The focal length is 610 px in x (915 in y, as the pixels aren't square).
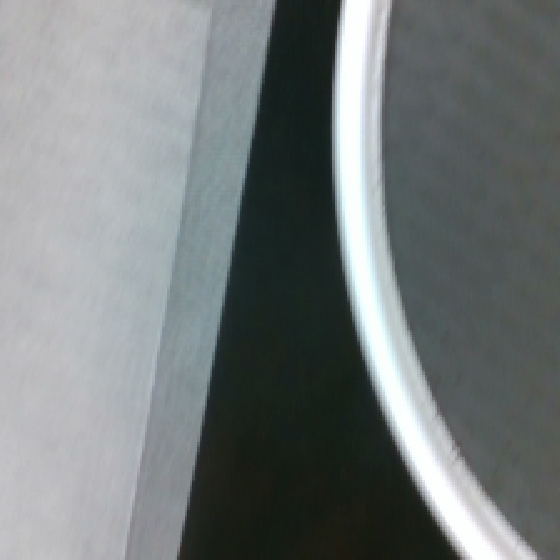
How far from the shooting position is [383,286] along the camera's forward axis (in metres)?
0.241

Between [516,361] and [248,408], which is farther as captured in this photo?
[248,408]

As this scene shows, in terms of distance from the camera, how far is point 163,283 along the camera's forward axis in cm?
45.1

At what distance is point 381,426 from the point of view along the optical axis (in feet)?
1.416

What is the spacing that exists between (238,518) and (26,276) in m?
0.203

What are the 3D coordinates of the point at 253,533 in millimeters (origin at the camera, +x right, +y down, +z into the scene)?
(-26, 125, 458)

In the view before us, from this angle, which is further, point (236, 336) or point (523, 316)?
point (236, 336)

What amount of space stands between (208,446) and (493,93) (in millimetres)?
294

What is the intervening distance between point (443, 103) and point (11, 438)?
39.8cm

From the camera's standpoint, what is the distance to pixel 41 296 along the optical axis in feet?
1.544

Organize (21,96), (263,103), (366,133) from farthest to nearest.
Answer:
(21,96)
(263,103)
(366,133)

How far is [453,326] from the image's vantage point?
244 mm

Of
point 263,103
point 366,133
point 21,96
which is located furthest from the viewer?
point 21,96

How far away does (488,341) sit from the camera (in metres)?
0.242

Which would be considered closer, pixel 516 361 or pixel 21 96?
pixel 516 361

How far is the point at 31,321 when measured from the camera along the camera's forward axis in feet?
1.557

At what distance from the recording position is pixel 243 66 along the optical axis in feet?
1.389

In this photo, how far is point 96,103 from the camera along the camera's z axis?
0.447 m

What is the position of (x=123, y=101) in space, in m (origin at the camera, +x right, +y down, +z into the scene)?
(-0.119, -0.086, 0.443)

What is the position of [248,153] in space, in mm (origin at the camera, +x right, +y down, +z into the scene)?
(-28, -59, 429)

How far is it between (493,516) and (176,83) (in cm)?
29.2

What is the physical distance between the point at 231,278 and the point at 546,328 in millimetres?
247

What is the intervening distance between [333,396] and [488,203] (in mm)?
217
